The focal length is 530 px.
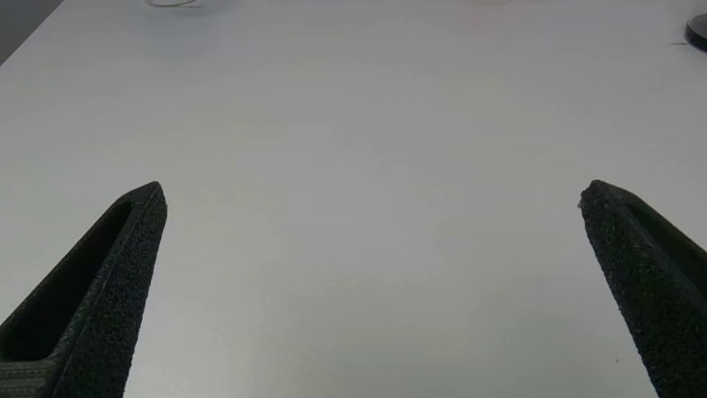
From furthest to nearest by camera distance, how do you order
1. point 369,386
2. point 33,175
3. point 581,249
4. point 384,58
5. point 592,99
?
1. point 384,58
2. point 592,99
3. point 33,175
4. point 581,249
5. point 369,386

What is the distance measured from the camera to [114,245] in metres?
0.095

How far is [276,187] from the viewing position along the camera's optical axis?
315 mm

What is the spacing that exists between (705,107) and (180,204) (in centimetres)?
37.0

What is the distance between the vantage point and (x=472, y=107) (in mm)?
383

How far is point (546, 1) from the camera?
0.531 metres

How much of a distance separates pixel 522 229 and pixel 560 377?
0.289ft

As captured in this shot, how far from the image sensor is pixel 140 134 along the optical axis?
1.161 ft

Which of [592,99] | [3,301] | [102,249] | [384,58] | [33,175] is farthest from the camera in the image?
[384,58]

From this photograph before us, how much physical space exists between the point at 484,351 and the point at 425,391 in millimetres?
34

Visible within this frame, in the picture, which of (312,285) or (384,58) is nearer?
(312,285)

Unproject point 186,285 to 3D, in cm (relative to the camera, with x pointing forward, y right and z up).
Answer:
(26.0, -8.3, -4.3)

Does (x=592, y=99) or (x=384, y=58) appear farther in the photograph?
(x=384, y=58)

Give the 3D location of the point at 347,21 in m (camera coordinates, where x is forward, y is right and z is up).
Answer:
(0.489, -0.006, 0.162)

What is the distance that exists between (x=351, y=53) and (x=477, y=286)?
0.823 feet

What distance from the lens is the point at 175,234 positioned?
0.286 metres

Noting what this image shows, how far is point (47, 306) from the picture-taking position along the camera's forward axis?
8.2 cm

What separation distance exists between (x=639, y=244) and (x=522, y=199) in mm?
217

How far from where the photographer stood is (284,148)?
34.5 cm

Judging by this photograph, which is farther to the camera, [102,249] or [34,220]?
[34,220]

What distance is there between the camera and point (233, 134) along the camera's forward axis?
355mm

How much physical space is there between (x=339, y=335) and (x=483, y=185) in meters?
0.134

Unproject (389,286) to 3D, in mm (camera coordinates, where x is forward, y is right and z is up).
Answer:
(262, 17, -43)
